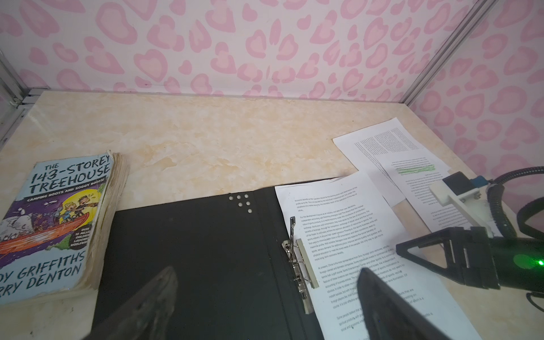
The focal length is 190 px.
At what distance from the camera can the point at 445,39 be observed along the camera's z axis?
2.050ft

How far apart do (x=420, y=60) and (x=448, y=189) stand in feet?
1.960

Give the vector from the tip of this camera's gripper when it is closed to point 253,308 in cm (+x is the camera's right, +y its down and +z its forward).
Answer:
(-1.5, 13.0, 17.0)

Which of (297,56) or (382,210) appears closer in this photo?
(382,210)

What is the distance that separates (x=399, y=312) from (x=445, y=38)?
0.899 meters

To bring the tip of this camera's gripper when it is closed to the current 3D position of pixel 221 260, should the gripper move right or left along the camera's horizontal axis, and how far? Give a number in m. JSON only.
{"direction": "left", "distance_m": 0.066}

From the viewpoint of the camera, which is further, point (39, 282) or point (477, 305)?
point (477, 305)

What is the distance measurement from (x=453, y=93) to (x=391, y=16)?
349 millimetres

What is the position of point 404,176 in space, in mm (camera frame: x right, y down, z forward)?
(362, 16, 493)

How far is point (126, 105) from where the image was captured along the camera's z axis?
45.2 cm

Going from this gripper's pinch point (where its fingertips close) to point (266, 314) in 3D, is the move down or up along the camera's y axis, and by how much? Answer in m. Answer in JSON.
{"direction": "down", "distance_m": 0.137}

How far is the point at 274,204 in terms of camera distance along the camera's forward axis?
0.367 m

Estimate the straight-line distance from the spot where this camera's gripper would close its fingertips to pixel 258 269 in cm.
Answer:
22.2

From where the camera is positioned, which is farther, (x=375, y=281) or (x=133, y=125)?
(x=133, y=125)

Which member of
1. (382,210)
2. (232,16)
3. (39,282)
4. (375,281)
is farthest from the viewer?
(232,16)

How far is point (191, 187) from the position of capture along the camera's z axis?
0.357 metres

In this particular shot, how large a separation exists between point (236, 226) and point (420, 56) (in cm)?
80.6

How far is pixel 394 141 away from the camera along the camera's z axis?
579 mm

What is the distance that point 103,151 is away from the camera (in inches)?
14.47

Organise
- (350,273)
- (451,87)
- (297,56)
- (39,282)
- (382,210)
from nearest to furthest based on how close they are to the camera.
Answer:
(39,282) → (350,273) → (382,210) → (297,56) → (451,87)

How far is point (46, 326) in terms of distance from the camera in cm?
21.7

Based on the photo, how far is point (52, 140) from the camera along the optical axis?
359 mm

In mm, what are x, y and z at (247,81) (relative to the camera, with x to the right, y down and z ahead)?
(-51, -245, 568)

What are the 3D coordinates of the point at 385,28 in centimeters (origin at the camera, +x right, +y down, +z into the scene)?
(35.1, -38.4, 55.2)

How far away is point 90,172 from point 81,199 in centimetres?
4.6

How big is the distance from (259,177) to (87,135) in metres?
0.354

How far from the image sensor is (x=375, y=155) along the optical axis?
52.1 cm
